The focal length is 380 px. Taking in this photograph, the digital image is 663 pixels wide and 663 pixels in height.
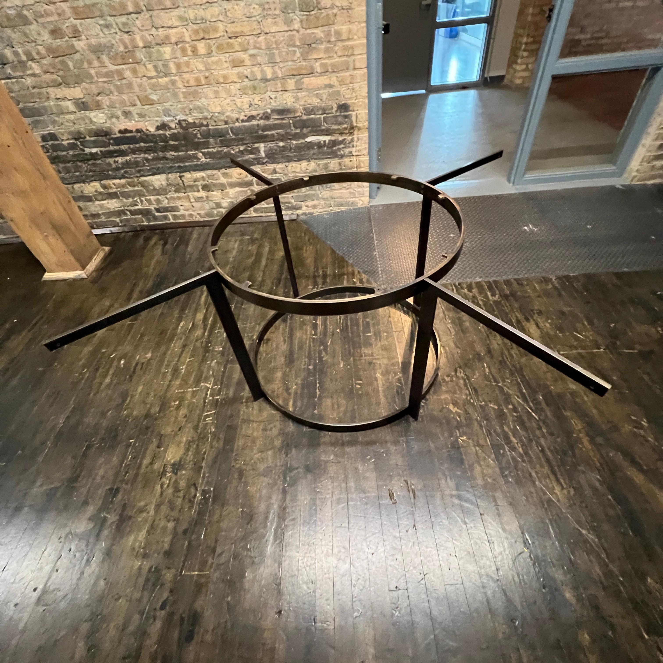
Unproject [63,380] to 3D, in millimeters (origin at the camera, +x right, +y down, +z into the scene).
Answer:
(-1371, 251, 1930)

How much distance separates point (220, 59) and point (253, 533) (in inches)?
97.9

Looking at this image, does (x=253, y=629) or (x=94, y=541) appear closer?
(x=253, y=629)

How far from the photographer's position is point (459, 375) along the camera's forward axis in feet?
5.70

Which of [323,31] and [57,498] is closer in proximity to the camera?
[57,498]

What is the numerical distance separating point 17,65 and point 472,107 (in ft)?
12.9

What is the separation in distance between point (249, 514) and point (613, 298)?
6.77 ft

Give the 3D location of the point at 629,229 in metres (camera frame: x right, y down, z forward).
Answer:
(1.89, -0.64, 2.39)

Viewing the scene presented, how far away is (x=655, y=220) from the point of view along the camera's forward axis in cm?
243

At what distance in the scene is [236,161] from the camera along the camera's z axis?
5.07 feet

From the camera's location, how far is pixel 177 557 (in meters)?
1.32

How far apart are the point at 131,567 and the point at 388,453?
100 cm

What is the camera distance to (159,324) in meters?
2.14

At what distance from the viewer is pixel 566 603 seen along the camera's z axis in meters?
1.15

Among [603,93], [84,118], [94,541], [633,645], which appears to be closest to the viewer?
[633,645]

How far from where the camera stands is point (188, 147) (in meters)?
2.56

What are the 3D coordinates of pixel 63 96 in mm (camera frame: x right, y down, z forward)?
(-1654, -1450, 2328)

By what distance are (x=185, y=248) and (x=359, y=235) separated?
4.13 feet

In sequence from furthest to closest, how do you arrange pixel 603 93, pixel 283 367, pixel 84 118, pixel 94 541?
pixel 603 93 > pixel 84 118 > pixel 283 367 > pixel 94 541

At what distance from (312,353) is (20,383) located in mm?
1503

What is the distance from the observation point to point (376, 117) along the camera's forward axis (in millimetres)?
2504

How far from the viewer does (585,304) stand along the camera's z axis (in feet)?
6.49
